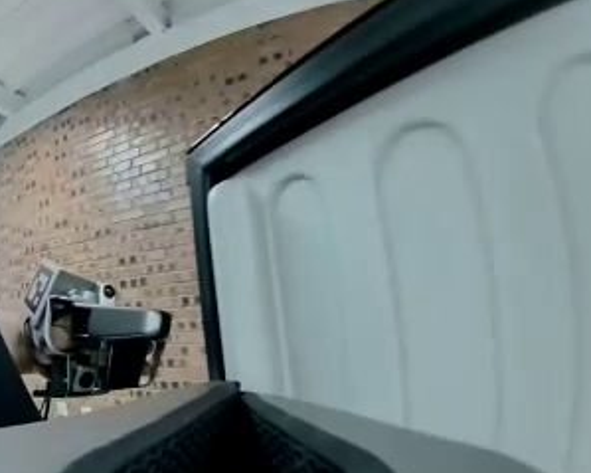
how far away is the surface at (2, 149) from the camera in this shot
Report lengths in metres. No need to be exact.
around 1.86 m
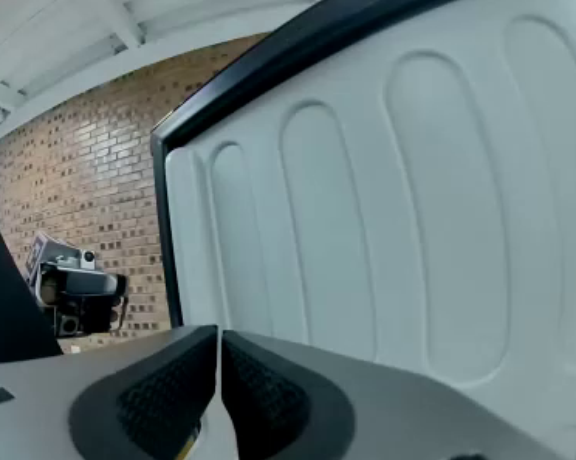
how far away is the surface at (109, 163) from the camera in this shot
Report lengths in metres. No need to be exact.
around 1.33 m
